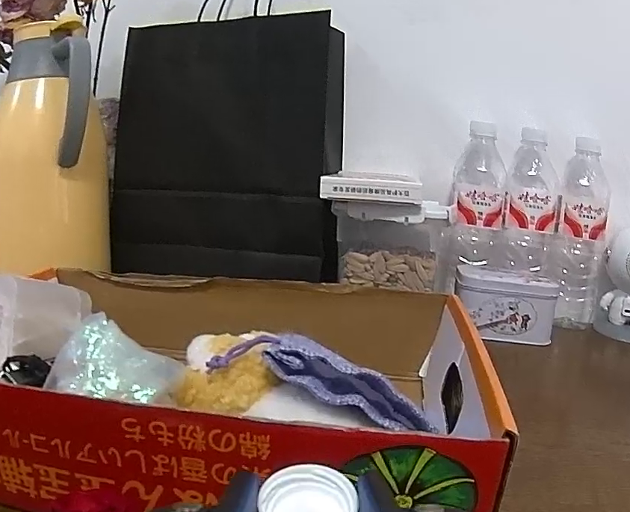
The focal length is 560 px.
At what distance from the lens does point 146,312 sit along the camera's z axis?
0.436 meters

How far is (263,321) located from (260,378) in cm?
18.4

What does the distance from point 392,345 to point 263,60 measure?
34.3cm

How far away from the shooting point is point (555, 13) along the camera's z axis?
60.2 cm

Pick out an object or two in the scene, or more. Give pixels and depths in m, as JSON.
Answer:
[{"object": "small tin", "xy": [506, 304], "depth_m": 0.534}, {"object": "black paper bag", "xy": [226, 151], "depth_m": 0.598}, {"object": "white bottle cap", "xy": [308, 510], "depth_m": 0.117}, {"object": "red cardboard box", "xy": [24, 450], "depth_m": 0.207}, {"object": "purple pouch", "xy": [345, 386], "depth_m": 0.227}]

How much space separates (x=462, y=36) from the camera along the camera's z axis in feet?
2.071

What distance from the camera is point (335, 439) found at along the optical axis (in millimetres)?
186

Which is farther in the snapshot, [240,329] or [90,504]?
[240,329]

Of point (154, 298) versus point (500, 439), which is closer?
point (500, 439)

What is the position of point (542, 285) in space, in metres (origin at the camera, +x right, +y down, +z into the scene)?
(0.230, 0.024, 0.530)

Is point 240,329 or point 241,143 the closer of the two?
point 240,329

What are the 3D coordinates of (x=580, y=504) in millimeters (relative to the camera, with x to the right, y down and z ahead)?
(145, 128, 254)

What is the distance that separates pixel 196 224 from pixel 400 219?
22.5 centimetres

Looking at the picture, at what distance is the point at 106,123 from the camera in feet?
2.075

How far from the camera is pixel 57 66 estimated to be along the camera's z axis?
496 mm

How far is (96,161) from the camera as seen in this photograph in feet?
1.731

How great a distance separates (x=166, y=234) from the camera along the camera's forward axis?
0.620 meters

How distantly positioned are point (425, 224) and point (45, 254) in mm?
374
